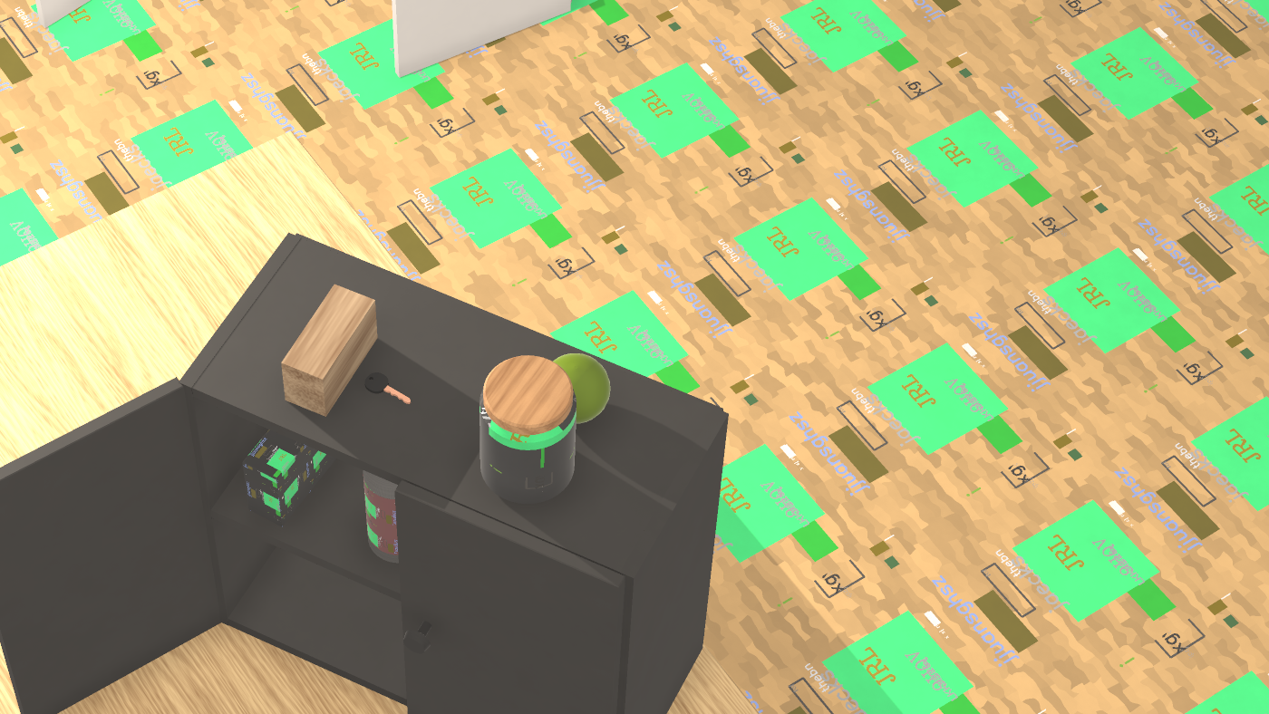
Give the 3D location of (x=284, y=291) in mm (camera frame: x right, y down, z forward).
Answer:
(-344, -65, 2694)

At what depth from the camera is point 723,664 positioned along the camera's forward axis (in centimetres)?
371.4

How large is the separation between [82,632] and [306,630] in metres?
0.256

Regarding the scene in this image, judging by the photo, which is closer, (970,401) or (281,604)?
(281,604)

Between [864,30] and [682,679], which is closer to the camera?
[682,679]

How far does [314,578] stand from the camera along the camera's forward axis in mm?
2992

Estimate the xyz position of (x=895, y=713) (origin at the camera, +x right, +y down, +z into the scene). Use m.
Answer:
(0.350, 0.479, 3.678)

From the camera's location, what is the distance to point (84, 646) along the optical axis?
2.835 m

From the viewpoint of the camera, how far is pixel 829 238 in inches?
164.11

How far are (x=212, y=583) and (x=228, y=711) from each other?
0.449 ft

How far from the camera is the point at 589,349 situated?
402.5 cm

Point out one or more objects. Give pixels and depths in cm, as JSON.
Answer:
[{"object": "key", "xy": [382, 386], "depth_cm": 262.5}, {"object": "jar", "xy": [527, 429], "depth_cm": 245.8}]

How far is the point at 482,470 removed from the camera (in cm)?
255.4

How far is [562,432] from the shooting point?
247.9 cm

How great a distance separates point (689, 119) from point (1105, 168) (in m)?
0.654

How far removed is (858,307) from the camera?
409.1 cm

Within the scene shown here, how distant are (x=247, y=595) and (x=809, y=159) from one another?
5.141 feet

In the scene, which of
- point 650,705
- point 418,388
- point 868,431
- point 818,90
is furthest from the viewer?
point 818,90
